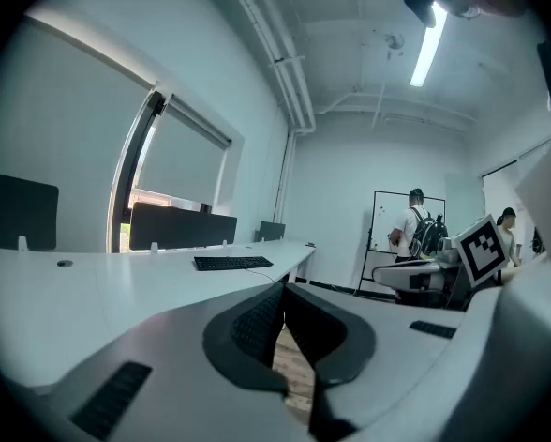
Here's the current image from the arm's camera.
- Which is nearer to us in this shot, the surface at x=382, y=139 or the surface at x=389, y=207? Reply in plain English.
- That's the surface at x=389, y=207.
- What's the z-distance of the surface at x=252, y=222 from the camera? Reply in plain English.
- The depth is 1.64 m.
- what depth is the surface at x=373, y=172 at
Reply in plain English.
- The depth is 2.05 m.
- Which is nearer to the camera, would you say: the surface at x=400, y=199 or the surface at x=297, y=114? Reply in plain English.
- The surface at x=400, y=199, it seems.
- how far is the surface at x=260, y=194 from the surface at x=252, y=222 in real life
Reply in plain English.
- approx 0.37 m
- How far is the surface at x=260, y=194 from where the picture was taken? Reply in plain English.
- 1.73 m, roughly.
